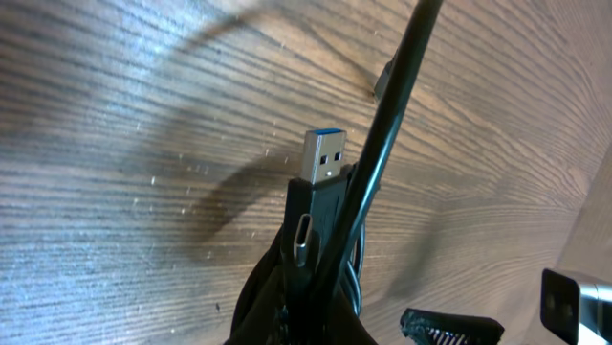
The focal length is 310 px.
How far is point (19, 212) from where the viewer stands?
10.4 centimetres

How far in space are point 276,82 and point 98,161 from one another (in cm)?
8.1

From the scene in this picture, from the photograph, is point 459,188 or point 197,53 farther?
point 459,188

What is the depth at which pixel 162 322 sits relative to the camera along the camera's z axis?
5.89 inches

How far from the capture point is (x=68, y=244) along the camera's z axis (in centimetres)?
11.6

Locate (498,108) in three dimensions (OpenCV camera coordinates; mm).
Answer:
(184, -62, 297)

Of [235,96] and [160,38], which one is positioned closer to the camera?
[160,38]

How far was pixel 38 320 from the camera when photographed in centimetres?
11.7

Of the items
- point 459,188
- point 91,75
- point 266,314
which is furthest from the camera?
point 459,188

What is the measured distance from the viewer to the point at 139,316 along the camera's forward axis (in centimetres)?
14.2

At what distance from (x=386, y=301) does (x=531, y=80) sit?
0.891 ft

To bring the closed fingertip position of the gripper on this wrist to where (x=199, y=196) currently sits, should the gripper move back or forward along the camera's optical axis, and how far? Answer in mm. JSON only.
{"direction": "forward", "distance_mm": 46}

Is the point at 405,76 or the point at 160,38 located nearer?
the point at 405,76

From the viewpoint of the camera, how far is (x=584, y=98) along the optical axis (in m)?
0.457

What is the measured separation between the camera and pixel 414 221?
0.871 ft

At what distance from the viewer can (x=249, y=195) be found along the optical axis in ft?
0.516

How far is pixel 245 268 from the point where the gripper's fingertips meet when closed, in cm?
8.4

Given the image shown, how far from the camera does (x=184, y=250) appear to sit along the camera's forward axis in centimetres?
14.5

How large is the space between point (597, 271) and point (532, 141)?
1.761 ft

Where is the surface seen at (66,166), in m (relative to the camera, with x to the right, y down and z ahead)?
(-0.084, -0.002, 0.108)

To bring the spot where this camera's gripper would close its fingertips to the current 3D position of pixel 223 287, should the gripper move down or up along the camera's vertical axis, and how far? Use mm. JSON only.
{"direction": "down", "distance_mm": 27}

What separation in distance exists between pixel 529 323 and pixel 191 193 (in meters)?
0.923

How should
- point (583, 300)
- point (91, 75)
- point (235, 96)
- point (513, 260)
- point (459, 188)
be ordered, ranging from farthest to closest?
1. point (513, 260)
2. point (459, 188)
3. point (583, 300)
4. point (235, 96)
5. point (91, 75)

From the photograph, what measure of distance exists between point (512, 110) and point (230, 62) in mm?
305

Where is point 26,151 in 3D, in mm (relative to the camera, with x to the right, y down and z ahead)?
(-92, -7, 101)

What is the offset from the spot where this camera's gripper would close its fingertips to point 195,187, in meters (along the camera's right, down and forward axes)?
(-0.049, -0.027, 0.044)
